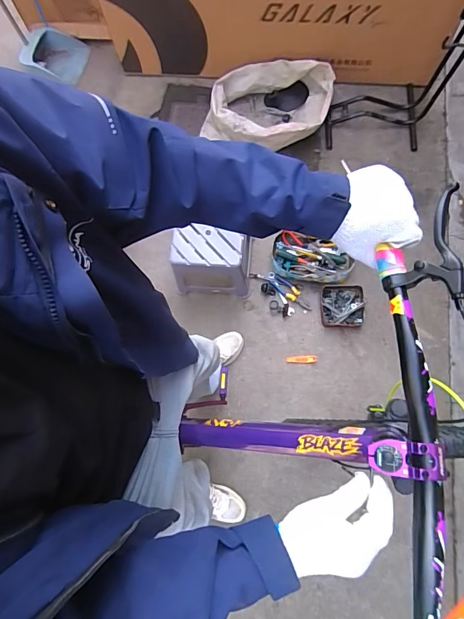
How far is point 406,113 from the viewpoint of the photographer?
62.94 inches

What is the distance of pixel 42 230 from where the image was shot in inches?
11.56

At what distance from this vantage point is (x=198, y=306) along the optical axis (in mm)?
1492

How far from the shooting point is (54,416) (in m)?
0.330

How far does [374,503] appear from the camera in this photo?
44.8 centimetres

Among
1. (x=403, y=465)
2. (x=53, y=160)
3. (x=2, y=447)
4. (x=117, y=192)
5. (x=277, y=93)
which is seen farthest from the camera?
(x=277, y=93)

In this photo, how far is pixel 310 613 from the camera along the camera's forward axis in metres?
1.180

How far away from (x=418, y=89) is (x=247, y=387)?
145.0cm

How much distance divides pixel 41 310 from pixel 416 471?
1.402 feet

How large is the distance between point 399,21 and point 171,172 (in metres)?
1.528

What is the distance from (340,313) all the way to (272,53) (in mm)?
1129

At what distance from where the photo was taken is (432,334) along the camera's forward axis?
4.607 ft

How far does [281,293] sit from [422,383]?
3.390 feet

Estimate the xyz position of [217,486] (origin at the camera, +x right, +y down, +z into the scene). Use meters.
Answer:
(-0.049, 0.600, 1.292)

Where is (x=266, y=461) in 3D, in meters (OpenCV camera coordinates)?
(0.116, 0.518, 1.300)

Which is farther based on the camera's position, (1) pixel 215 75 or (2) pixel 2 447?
(1) pixel 215 75

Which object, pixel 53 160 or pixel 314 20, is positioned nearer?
pixel 53 160

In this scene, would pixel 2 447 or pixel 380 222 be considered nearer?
pixel 2 447

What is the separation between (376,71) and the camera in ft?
5.235

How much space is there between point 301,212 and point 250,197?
2.55 inches

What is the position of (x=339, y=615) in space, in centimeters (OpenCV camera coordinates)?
(32.8, 93.7, 116.8)

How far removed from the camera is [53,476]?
1.069ft

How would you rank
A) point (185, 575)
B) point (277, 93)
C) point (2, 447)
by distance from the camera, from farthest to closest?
point (277, 93), point (185, 575), point (2, 447)
